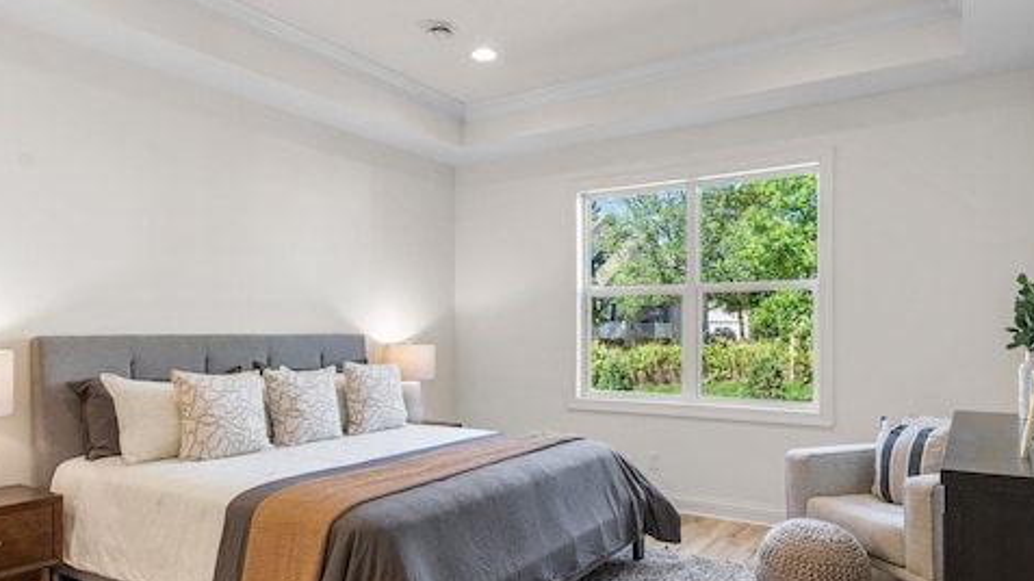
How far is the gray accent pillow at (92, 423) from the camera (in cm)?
321.1
